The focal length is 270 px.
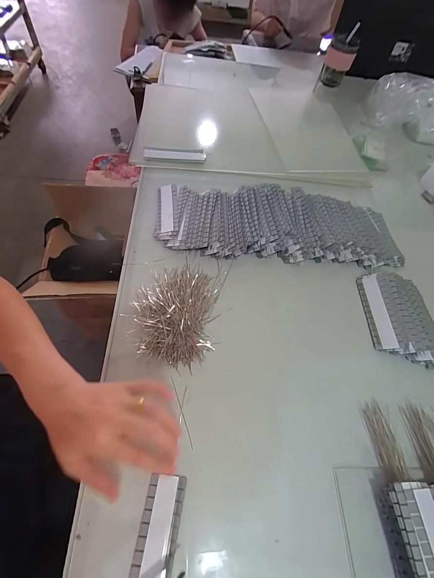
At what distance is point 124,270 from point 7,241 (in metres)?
1.559

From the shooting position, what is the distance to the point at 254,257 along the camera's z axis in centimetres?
48.0

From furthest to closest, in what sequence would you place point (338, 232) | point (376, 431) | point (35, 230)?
point (35, 230) → point (338, 232) → point (376, 431)

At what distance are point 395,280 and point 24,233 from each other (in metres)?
1.848

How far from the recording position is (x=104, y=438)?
0.877ft

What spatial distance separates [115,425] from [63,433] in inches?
2.19

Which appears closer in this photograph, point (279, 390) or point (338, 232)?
point (279, 390)

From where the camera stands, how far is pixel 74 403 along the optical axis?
0.281 meters

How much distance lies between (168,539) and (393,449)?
0.273m

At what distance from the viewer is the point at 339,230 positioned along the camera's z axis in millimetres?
508

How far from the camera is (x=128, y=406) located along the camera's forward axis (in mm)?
283

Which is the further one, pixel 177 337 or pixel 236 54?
pixel 236 54

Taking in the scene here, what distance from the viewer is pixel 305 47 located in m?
1.738

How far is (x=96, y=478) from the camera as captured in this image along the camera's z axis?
27.0 cm

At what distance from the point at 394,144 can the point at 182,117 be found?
0.667 m

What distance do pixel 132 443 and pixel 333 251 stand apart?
42.7 centimetres

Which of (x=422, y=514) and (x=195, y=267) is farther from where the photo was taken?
(x=195, y=267)

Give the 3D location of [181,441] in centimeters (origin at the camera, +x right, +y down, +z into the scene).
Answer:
(-4.6, 19.9, 35.6)

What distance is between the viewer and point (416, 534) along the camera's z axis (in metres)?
0.275

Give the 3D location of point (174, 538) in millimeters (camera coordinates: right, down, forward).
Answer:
(-43, 253, 277)

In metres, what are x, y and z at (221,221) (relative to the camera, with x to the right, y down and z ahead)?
(0.007, -0.120, 0.484)

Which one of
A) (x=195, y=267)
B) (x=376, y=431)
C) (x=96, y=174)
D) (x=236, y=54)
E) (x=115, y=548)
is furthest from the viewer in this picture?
(x=236, y=54)

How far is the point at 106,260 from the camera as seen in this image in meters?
0.748
